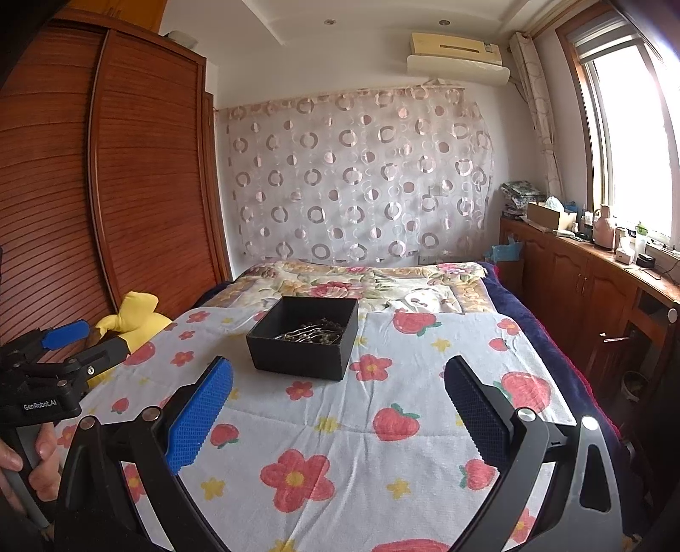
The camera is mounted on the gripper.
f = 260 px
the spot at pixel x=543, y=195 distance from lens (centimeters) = 155.0
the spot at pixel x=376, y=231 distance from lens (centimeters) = 213.7
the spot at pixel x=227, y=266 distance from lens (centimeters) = 238.1
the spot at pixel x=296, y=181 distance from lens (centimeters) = 206.3
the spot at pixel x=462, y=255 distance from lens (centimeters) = 205.7
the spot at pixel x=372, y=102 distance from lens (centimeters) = 172.9
